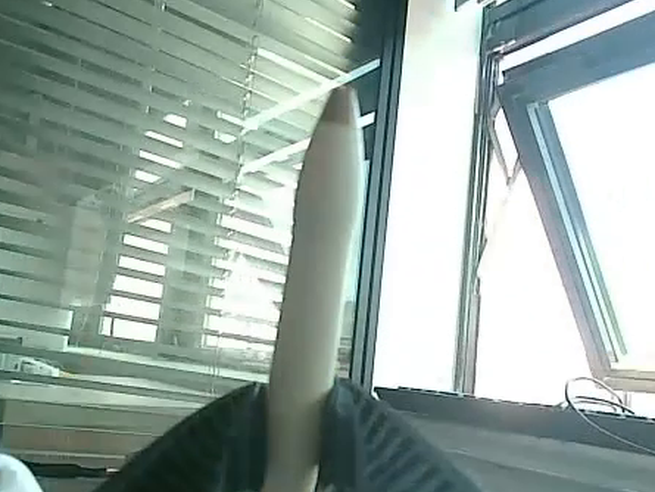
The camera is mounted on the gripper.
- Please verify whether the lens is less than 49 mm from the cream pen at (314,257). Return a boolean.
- False
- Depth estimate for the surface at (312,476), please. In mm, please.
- Approximately 123 mm.
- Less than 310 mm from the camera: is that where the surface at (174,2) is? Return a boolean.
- False
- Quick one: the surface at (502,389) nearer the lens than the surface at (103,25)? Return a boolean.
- False
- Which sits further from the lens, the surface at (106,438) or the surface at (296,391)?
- The surface at (106,438).
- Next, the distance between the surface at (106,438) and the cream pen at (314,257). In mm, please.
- Approximately 614 mm.
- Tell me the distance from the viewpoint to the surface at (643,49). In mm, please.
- Approximately 847 mm.
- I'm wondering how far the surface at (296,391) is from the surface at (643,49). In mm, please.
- Approximately 877 mm.
